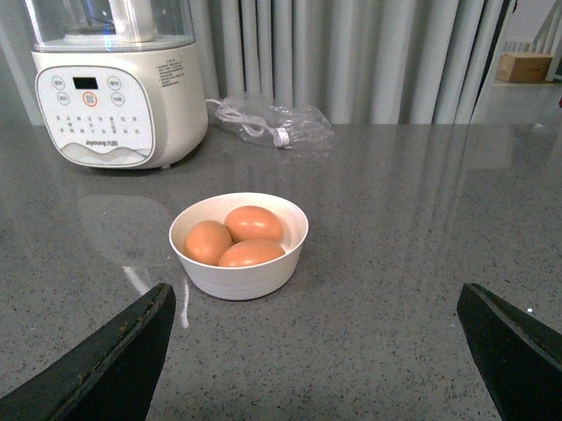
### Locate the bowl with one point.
241,284

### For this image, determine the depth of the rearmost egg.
31.8 cm

